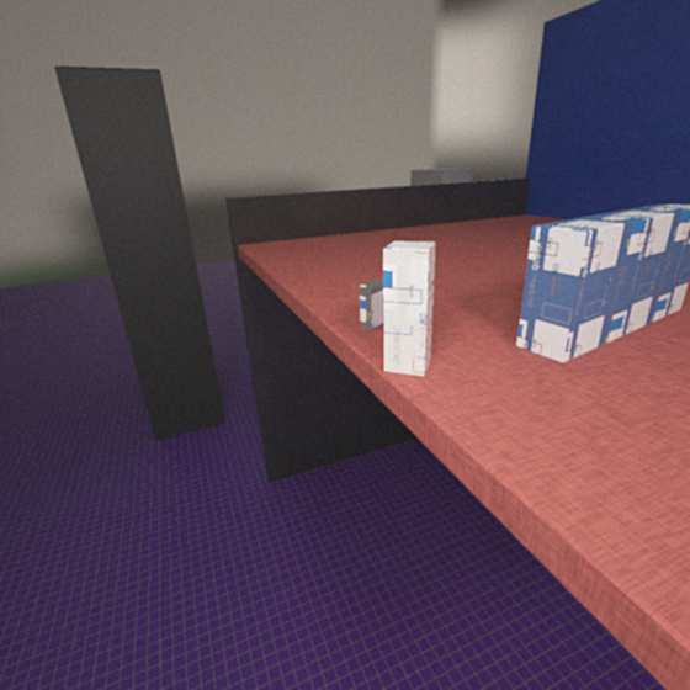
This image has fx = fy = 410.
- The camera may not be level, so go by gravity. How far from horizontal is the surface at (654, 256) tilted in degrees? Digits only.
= 90
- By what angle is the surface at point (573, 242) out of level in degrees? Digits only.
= 90
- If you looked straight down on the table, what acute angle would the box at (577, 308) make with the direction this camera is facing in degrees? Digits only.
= 58
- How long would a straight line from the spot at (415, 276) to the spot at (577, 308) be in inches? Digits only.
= 6
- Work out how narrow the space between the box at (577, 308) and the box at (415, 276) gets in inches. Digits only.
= 4
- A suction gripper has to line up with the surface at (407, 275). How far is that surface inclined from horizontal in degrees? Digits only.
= 90
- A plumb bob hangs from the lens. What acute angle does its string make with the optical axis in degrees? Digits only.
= 67
